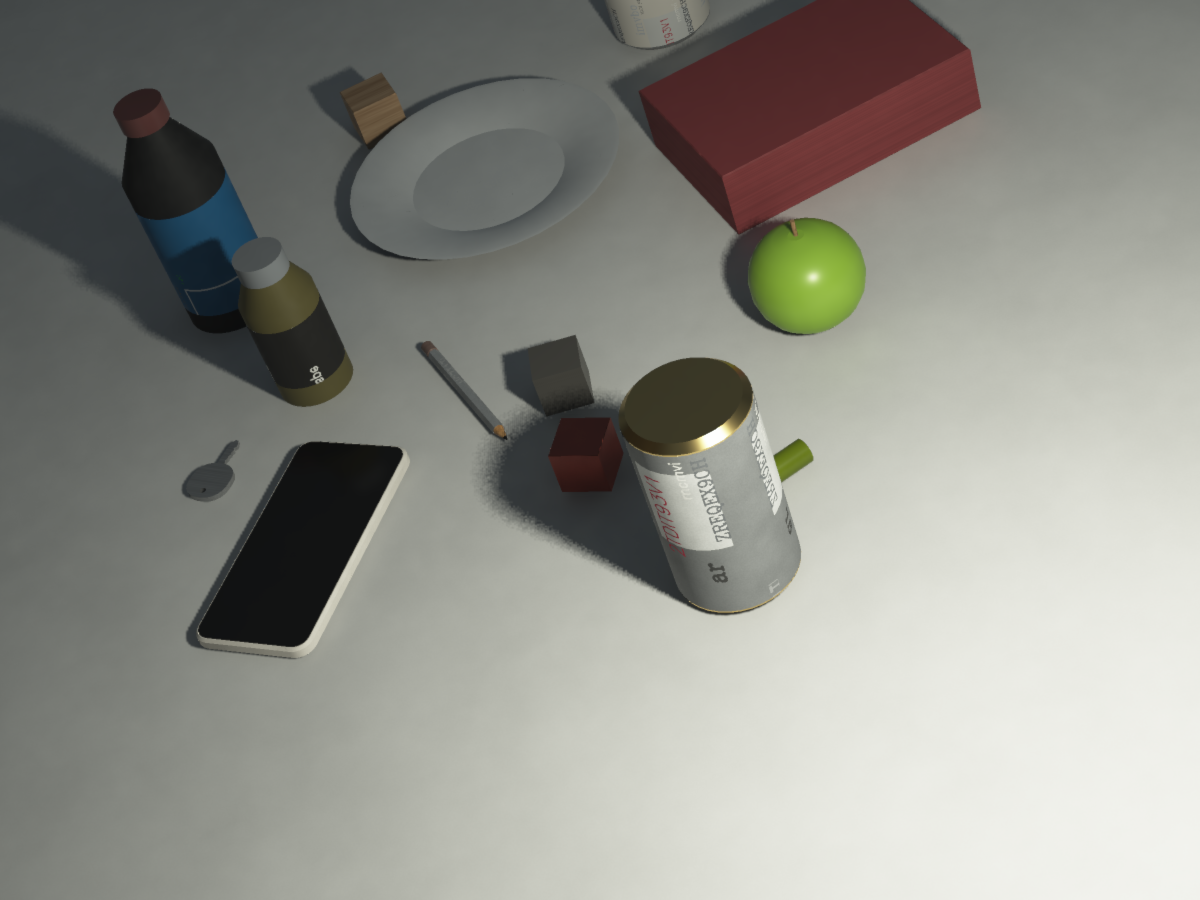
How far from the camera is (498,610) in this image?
120.8 centimetres

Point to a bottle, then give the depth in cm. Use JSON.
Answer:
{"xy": [290, 325], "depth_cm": 132.3}

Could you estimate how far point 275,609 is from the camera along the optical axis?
1.240 m

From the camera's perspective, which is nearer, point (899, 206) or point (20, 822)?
point (20, 822)

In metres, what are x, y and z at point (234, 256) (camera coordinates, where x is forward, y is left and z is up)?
(1.319, 0.208, 0.110)

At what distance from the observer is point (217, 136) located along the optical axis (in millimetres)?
1597

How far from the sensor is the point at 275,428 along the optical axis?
4.461 feet

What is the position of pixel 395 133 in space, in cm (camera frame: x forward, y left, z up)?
(151.6, 13.4, 20.7)

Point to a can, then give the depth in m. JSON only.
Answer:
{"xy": [711, 483], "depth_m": 1.095}

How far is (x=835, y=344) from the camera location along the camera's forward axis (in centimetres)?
128.3

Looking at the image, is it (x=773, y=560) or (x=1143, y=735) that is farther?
(x=773, y=560)

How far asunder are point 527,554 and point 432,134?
1.280 feet

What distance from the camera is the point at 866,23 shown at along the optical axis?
1411 mm

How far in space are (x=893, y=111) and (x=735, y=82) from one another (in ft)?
0.330

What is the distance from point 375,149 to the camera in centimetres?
150.9

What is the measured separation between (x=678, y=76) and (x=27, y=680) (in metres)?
0.531

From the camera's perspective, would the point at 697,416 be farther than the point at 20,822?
No

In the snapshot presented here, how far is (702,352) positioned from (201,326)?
335 mm

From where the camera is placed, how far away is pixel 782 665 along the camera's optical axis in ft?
3.710
